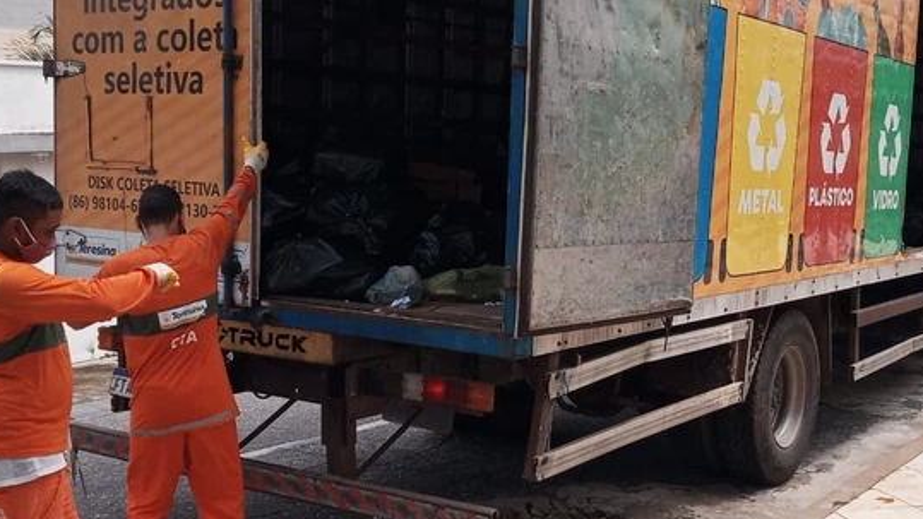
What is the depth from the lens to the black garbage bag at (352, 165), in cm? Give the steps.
Edge pixels: (313, 162), (380, 173)
Physical size parallel to the image plane ≈ 33.3 cm
Size in the image = √((380 - 313)² + (173 - 162)²) = 68 px
Focal length ≈ 1200 px
Distance = focal length × physical size / size in the image = 1200 × 33.3 / 68 = 587.6 cm
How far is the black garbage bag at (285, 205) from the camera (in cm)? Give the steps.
Edge pixels: (287, 178), (287, 230)
Physical size parallel to the image plane ≈ 22.4 cm
Size in the image = 230 - 178 = 52 px
Distance = focal length × physical size / size in the image = 1200 × 22.4 / 52 = 516.9 cm
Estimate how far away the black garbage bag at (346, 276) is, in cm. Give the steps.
Edge pixels: (317, 277), (379, 277)
Physical size parallel to the image plane ≈ 24.4 cm
Size in the image = 379 - 317 = 62 px
Distance = focal length × physical size / size in the image = 1200 × 24.4 / 62 = 472.3 cm
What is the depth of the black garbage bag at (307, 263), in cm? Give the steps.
Edge pixels: (263, 262), (342, 262)
Physical size parallel to the image plane ≈ 31.4 cm
Size in the image = 342 - 263 = 79 px
Distance = focal length × physical size / size in the image = 1200 × 31.4 / 79 = 477.0 cm
